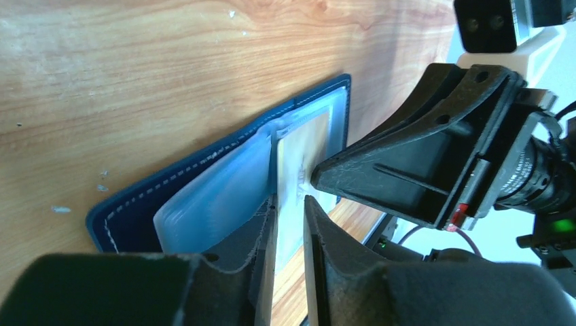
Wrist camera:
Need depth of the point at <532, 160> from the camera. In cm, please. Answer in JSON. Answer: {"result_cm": 18.9}
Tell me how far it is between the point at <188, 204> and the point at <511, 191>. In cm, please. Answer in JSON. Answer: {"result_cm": 20.5}
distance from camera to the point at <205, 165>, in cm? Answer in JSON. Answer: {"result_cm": 11.2}
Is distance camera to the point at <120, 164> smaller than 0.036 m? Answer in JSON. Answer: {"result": false}
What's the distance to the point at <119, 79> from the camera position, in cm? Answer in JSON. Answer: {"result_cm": 8.1}
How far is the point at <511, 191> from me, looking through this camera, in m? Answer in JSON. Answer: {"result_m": 0.195}
